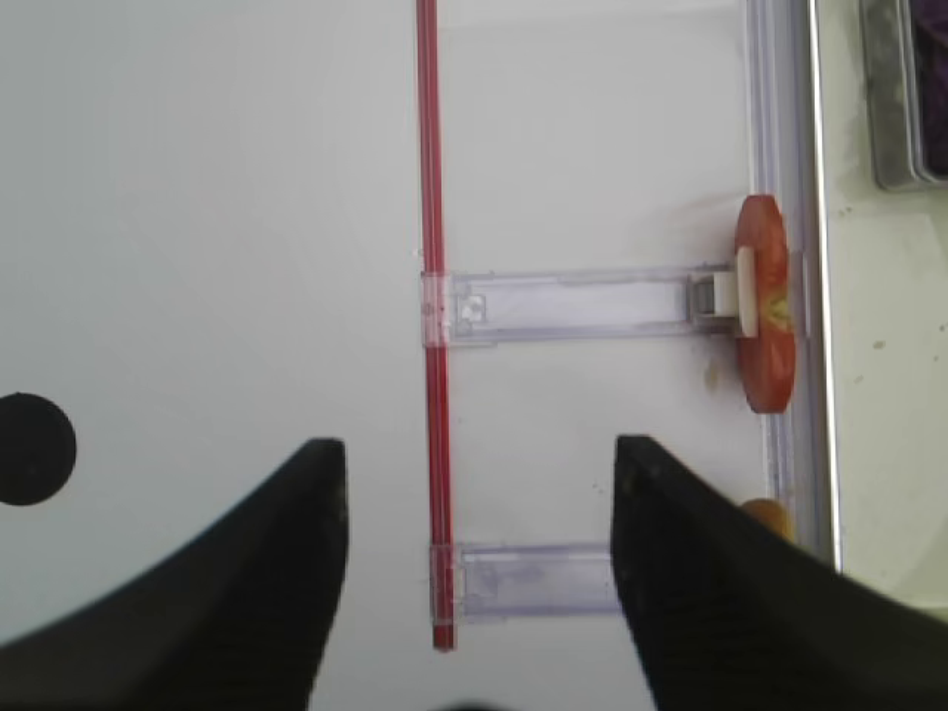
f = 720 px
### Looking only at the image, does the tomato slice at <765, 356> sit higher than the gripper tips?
Yes.

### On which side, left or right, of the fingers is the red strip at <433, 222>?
Horizontally, the red strip at <433, 222> is offset from the gripper to the left.

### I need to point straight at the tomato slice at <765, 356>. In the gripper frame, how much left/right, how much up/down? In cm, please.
In the gripper's frame, pointing the fingers straight at the tomato slice at <765, 356> calls for a shift of 12.1 cm to the right and 5.5 cm down.

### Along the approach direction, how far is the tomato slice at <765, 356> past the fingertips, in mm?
Counting only the direction the gripper points, the tomato slice at <765, 356> is ahead of the jaw tips by 174 mm.

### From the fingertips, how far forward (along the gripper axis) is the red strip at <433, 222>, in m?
Moving straight along its axis, the tool tip reaches the level of the red strip at <433, 222> after 0.263 m.

